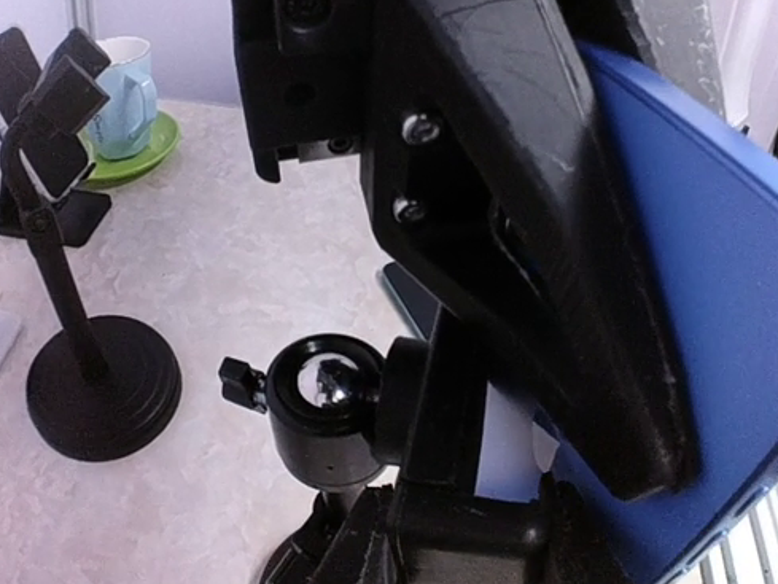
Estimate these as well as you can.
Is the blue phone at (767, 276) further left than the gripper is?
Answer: No
